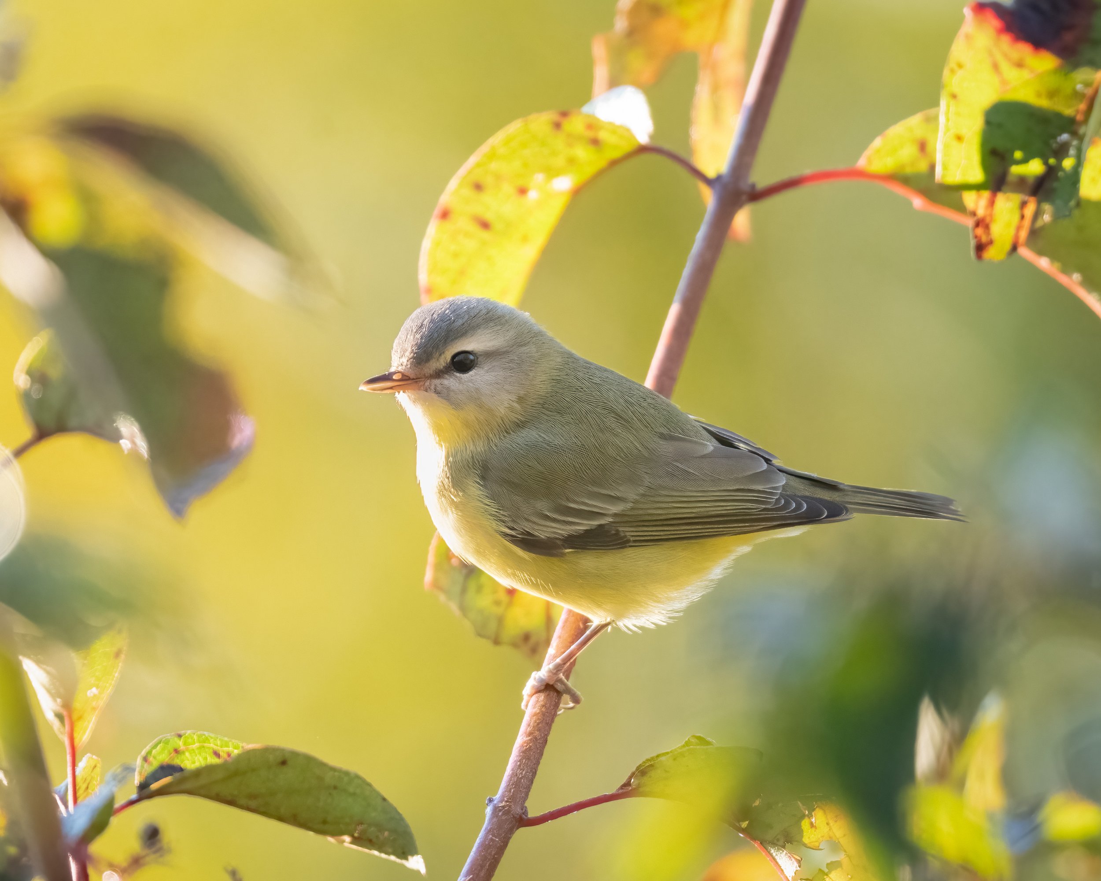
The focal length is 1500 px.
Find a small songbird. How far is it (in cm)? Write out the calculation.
Position in the image: (589, 474)
Endpoints: (360, 386), (959, 518)
Apparent size = √((959 − 360)² + (518 − 386)²) = 613 px
Physical size ≈ 13.4 cm
Depth = focal length × physical size ÷ apparent size = 1500 × 13.4 ÷ 613 = 32.8 cm
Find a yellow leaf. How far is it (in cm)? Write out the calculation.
Position in the image: (514, 203)
Endpoints: (422, 297), (596, 117)
Apparent size = √((596 − 422)² + (297 − 117)²) = 250 px
Physical size ≈ 4.6 cm
Depth = focal length × physical size ÷ apparent size = 1500 × 4.6 ÷ 250 = 27.6 cm
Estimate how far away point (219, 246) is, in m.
0.162
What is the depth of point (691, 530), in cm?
32.3
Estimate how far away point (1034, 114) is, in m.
0.238
